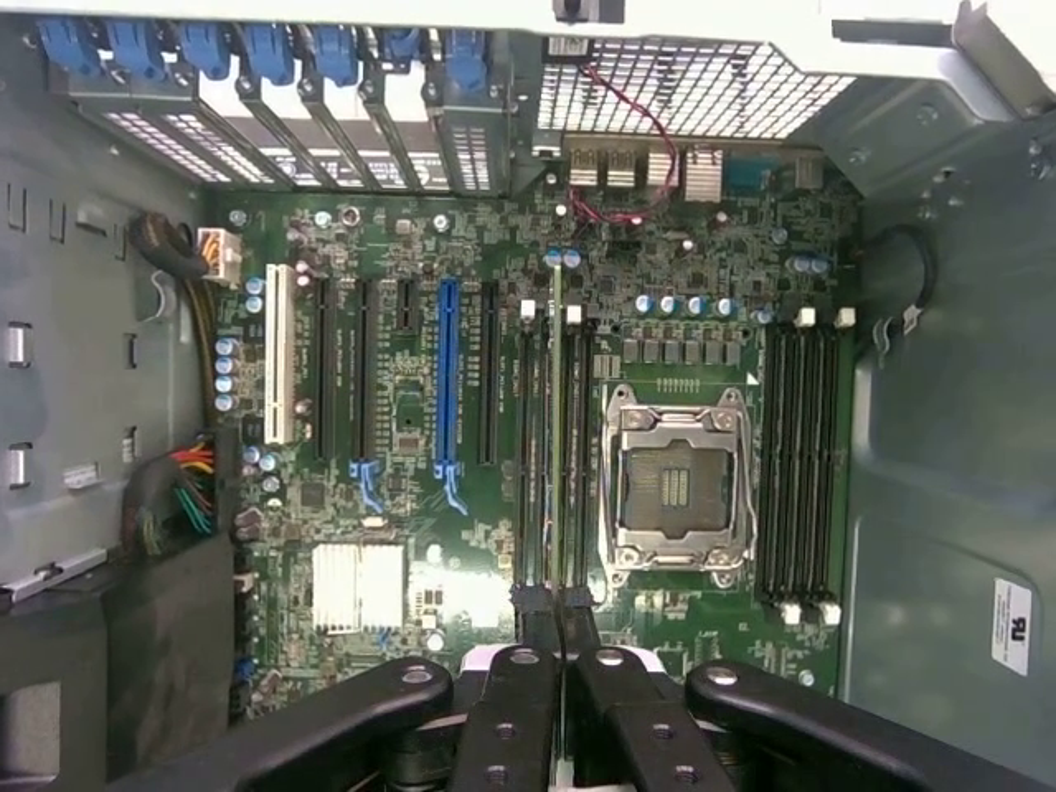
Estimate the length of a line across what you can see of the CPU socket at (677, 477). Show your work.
Actual size ≈ 8.3 cm
Edge pixels: (677, 406), (677, 570)
Apparent size = 570 - 406 = 164 px
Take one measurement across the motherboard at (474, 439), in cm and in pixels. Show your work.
Actual size ≈ 30.6 cm
Edge pixels: (245, 449), (848, 424)
Apparent size = √((848 - 245)² + (449 - 424)²) = 604 px
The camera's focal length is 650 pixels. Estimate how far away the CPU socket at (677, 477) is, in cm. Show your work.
Distance = focal length · actual size / apparent size = 650 · 8.3 / 164 = 32.9 cm
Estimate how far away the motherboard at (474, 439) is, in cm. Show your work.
Distance = focal length · actual size / apparent size = 650 · 30.6 / 604 = 32.9 cm
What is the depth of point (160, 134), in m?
0.245
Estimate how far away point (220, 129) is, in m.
0.242
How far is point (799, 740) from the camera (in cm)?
8.8
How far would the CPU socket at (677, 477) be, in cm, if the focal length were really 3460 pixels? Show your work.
Distance = focal length · actual size / apparent size = 3460 · 8.3 / 164 = 175.1 cm
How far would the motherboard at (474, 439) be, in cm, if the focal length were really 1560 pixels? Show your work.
Distance = focal length · actual size / apparent size = 1560 · 30.6 / 604 = 79.0 cm
